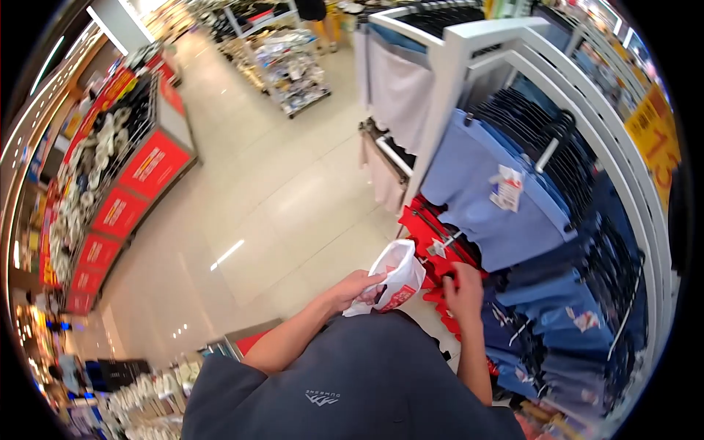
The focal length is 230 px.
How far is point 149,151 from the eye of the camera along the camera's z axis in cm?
130.0

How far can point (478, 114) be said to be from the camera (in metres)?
0.288

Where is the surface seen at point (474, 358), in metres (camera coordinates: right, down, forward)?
(0.260, 0.276, 0.321)

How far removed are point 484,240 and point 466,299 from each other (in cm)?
16.8

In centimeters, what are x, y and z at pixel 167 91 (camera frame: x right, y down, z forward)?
(-184.5, -134.7, 156.2)

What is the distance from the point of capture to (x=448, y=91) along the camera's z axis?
0.278m

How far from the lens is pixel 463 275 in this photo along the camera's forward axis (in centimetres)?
42.1

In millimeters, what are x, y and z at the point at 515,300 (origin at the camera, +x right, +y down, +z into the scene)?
(497, 237, 471)

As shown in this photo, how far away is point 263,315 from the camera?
1.664 metres

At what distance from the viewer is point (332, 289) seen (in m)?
0.433

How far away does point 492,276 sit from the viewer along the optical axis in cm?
54.6

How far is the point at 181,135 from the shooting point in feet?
4.975

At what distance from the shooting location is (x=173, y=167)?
160.9 cm

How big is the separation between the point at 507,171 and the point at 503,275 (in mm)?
399
